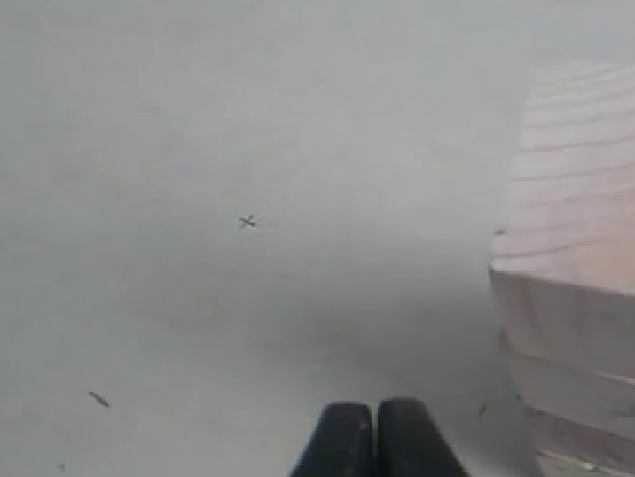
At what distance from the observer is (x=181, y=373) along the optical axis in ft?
1.31

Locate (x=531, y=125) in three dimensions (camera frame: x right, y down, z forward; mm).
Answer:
(34, -18, 137)

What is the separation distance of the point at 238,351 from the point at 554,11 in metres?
0.22

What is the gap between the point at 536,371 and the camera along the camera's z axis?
0.572ft

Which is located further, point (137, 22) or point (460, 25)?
point (137, 22)

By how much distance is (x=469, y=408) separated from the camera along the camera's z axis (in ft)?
1.15

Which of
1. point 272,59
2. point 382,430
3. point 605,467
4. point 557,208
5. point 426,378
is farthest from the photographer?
point 272,59

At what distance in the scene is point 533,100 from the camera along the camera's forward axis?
0.458 feet

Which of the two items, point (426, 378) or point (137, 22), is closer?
point (426, 378)

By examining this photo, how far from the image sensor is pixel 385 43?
1.459 feet

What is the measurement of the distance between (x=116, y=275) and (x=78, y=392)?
5.9cm

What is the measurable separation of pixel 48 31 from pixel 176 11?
0.275 feet

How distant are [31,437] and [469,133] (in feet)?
0.81

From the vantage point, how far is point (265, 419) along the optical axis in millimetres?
378

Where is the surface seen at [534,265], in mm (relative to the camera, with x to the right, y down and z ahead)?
(32, 4, 127)

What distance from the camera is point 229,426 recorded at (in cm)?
38.2

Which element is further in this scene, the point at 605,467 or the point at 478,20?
the point at 478,20

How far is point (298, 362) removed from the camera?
384 millimetres

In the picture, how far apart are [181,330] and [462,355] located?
13.2 cm

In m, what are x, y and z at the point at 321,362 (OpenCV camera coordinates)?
(0.002, 0.054, 0.381)

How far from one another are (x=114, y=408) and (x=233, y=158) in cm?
13.4

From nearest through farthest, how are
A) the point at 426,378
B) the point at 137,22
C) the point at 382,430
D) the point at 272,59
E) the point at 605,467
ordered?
1. the point at 382,430
2. the point at 605,467
3. the point at 426,378
4. the point at 272,59
5. the point at 137,22

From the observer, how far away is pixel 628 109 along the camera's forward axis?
0.13 m
